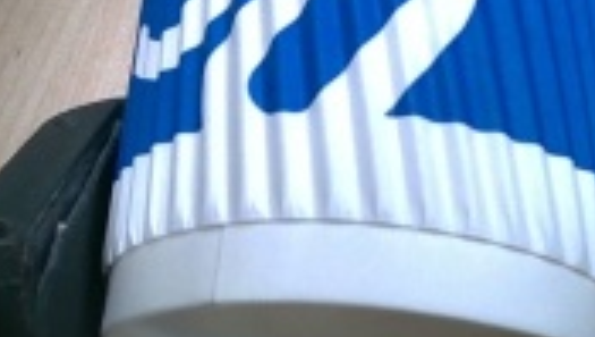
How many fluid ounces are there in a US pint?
16 fluid ounces
does the camera sit more than 3 inches from point column 192, row 236
(yes/no)
no
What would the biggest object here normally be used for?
It looks like a cup, which is normally used for holding drinks.
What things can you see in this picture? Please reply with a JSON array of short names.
["blue and white ribbed cup", "black gripper finger", "light wood-look surface"]
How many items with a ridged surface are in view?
There is one item with a ridged surface.
What's the distance from my viewpoint to the cup @ column 368, row 39?
2.4 inches
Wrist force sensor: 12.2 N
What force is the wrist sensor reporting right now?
The wrist sensor is reporting 12.2 N.
How much distance separates the camera from point column 28, row 42?
8.2 inches
